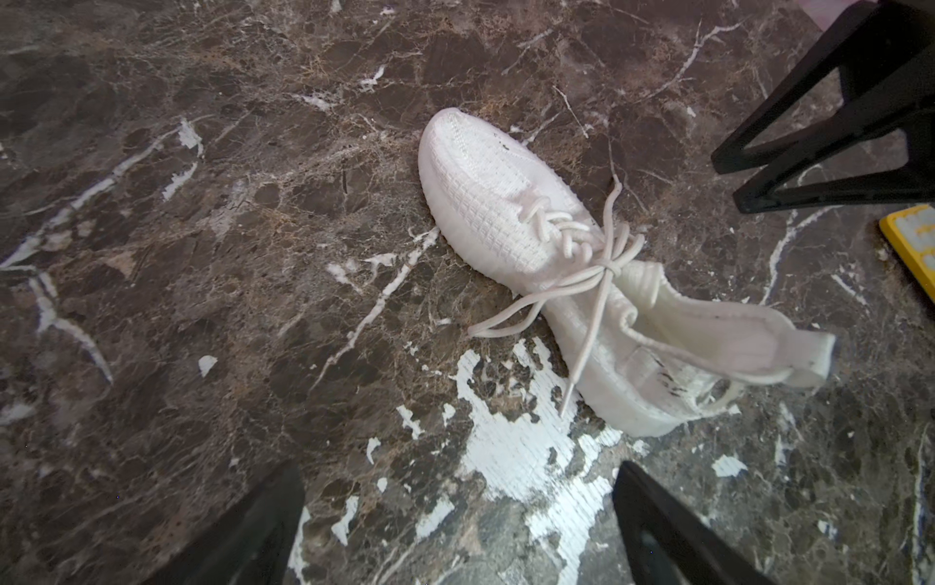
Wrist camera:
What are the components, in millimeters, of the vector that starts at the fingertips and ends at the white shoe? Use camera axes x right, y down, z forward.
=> (51, -83, 99)
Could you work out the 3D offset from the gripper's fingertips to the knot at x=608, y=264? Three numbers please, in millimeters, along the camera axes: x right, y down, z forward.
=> (83, -64, 80)
